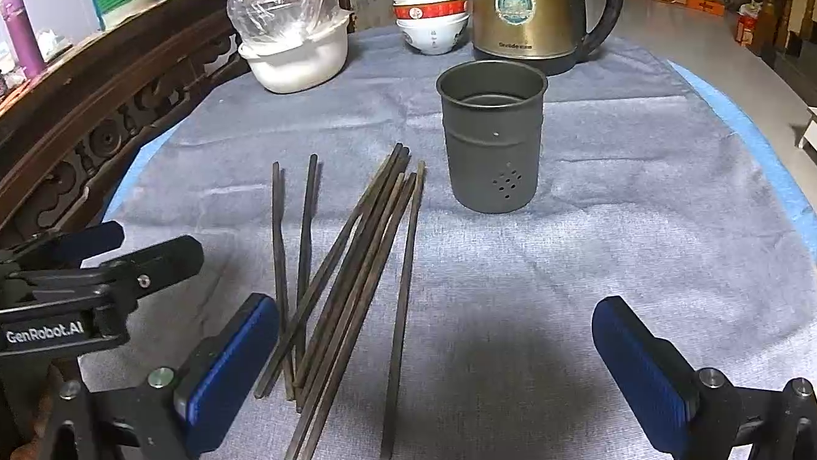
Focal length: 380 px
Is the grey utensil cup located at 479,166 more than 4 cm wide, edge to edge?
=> yes
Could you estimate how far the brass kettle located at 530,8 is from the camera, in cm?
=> It's about 42.8 cm away.
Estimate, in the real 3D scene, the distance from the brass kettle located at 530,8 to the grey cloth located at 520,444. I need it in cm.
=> Straight line: 45.4 cm.
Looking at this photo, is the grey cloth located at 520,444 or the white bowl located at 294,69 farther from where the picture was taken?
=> The white bowl lies farther out.
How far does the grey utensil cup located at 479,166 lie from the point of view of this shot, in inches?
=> I'd estimate 10.9 in.
